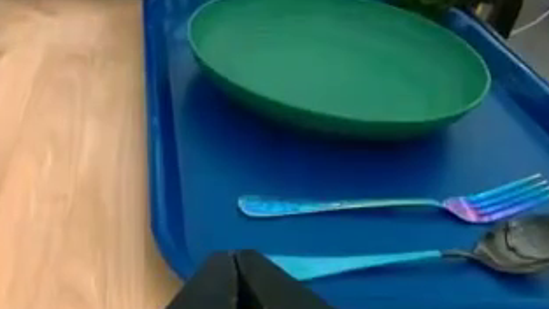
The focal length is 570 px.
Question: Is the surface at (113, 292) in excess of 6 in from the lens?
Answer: Yes.

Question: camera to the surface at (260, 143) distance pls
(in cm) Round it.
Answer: Approx. 43 cm.

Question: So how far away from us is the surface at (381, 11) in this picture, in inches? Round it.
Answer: Approx. 23 in.

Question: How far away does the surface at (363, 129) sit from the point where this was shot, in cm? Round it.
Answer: Approx. 40 cm.

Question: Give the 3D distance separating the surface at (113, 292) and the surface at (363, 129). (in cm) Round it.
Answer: Approx. 20 cm.

